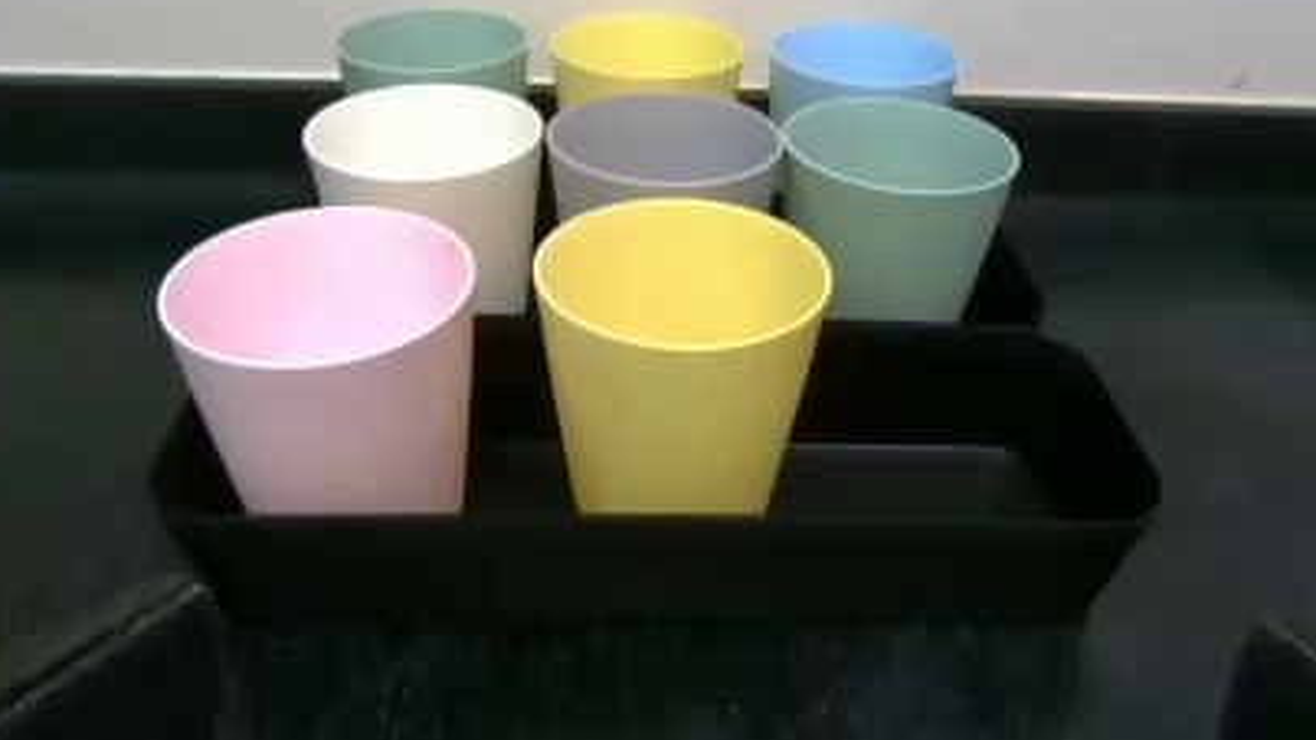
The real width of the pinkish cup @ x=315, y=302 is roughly 6.8 centimeters.
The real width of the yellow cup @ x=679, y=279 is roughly 6.6 centimeters.
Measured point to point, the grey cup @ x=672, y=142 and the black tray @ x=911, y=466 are 14.1 centimeters apart.
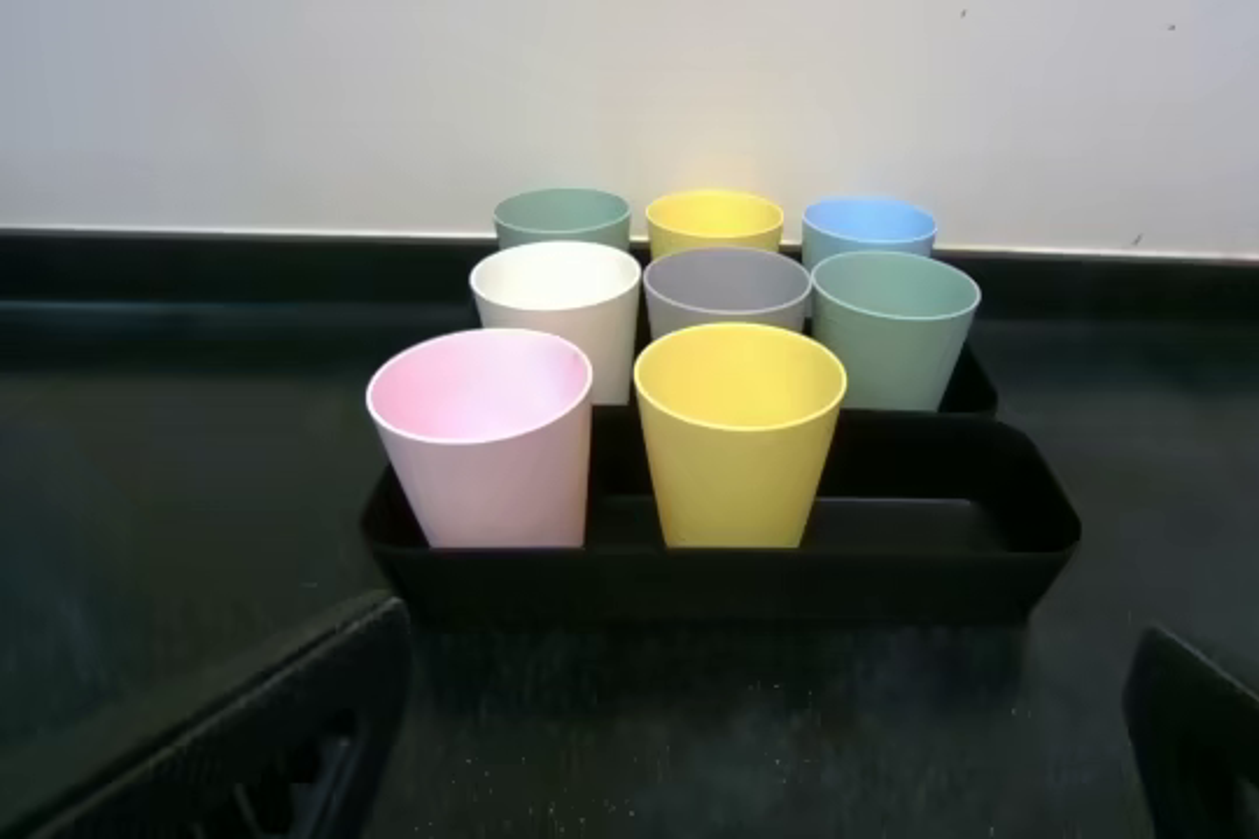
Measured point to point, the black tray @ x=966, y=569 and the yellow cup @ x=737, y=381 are 11.3 centimeters apart.
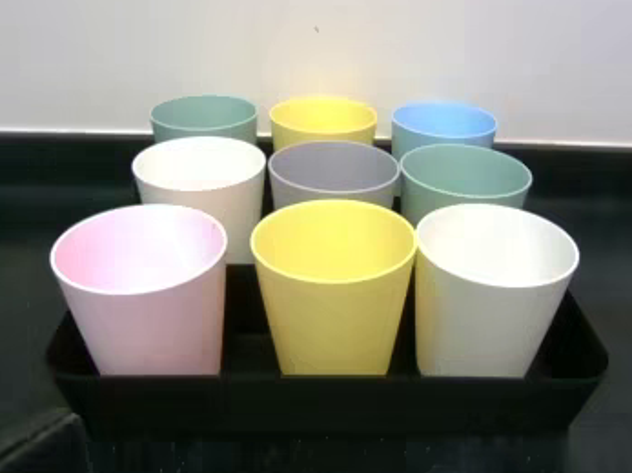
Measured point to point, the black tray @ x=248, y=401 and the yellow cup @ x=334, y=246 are 9.0 centimeters apart.
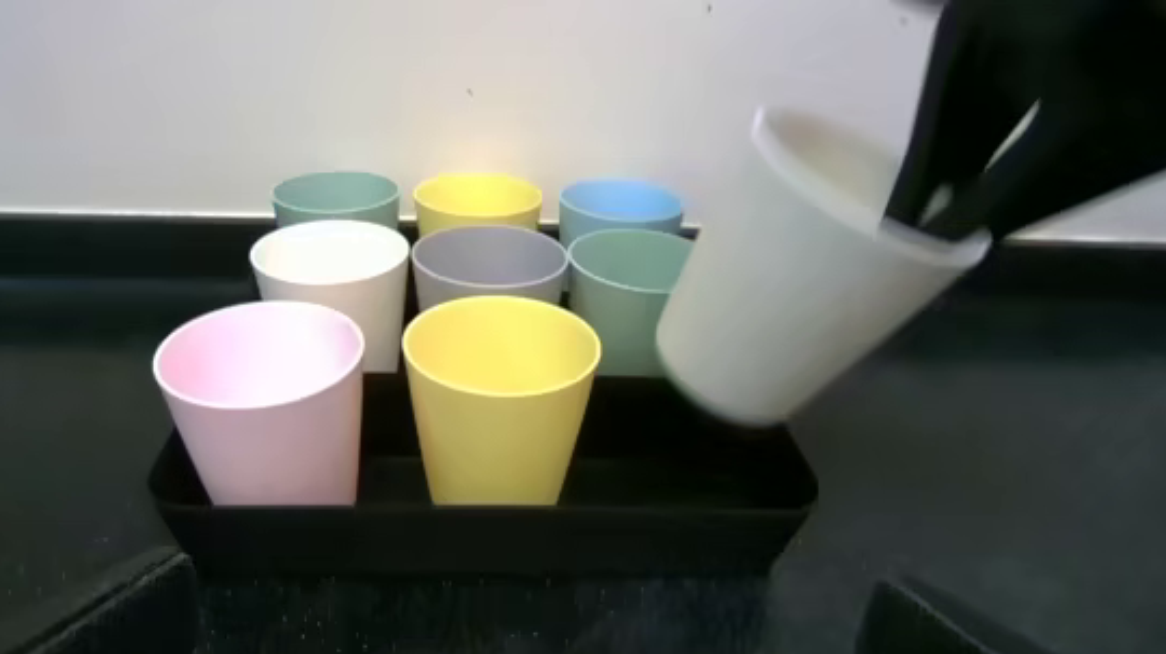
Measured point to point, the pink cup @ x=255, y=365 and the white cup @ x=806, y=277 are 21.4 centimeters apart.
